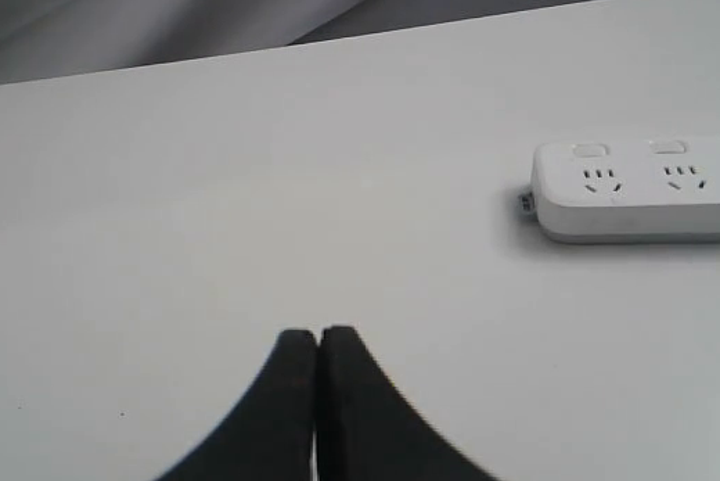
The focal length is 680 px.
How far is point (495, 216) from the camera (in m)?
0.403
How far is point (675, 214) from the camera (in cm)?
35.2
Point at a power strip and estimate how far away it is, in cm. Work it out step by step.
Pixel: (691, 187)
Edge pixels: (639, 140), (641, 240)
Apparent size = sqrt((641 - 639)**2 + (240 - 140)**2) = 100 px
Actual size ~ 5.6 cm
Depth = focal length * actual size / apparent size = 680 * 5.6 / 100 = 38.1 cm
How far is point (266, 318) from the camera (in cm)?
36.6
